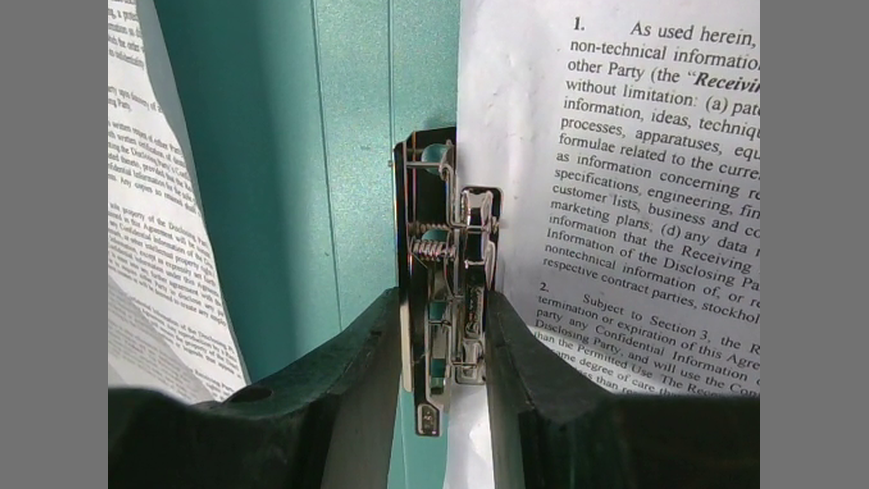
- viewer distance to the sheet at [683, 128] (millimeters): 104
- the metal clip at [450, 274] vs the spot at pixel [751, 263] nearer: spot at pixel [751, 263]
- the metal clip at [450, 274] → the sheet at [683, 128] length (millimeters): 66
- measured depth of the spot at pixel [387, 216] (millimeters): 156
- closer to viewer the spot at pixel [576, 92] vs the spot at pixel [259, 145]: spot at pixel [576, 92]
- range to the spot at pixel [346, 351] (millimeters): 97
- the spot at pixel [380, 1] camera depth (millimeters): 130
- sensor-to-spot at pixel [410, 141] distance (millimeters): 125
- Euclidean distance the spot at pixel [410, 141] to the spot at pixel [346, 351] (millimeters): 55
